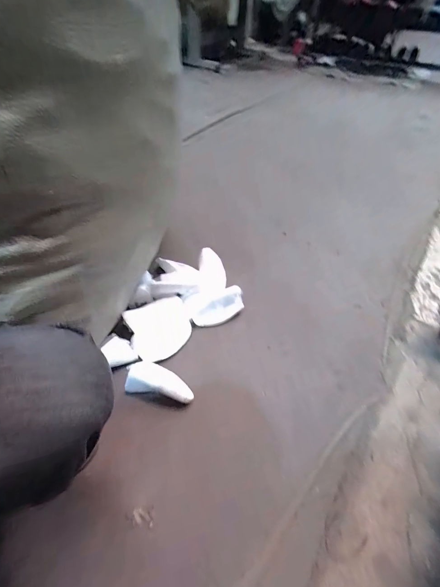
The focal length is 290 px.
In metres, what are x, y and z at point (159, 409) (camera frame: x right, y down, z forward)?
(-0.134, 0.257, 0.635)

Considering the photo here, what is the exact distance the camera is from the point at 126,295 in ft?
2.295

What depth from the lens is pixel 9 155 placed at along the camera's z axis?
35.6cm

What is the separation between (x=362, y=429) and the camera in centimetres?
62.3

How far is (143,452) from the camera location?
1.875 feet

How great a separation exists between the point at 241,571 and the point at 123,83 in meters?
0.779

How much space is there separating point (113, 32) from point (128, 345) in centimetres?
56.6

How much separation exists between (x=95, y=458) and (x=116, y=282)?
34.9 centimetres

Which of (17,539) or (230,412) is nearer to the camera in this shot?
(17,539)

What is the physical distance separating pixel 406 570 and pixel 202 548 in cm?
34.3

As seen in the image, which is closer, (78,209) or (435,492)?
(78,209)

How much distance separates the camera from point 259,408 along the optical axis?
644 mm

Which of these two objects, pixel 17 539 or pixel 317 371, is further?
pixel 317 371

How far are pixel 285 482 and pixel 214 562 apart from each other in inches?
6.98

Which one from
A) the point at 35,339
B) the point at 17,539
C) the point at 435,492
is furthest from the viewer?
the point at 435,492

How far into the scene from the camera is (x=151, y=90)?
0.498 m

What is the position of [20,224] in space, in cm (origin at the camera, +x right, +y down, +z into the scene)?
(-28.1, -9.6, 41.0)

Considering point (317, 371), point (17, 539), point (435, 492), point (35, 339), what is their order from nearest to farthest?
1. point (35, 339)
2. point (17, 539)
3. point (435, 492)
4. point (317, 371)

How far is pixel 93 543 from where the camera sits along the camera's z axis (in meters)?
0.473

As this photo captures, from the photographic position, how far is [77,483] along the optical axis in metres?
0.520

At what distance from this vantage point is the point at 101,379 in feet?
0.830

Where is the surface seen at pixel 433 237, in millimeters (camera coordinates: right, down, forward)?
(816, -213, 1150)

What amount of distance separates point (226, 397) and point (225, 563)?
28.6 cm
